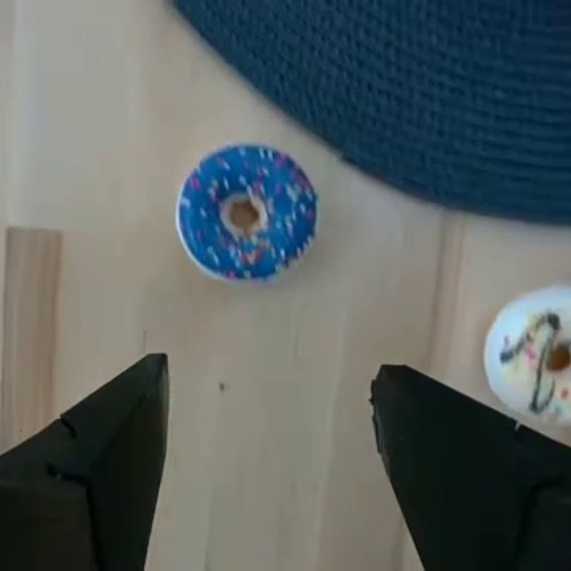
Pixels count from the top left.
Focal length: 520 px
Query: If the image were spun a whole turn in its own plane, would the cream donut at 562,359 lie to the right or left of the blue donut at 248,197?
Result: right
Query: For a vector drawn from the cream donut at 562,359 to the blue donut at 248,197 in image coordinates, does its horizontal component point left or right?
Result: left
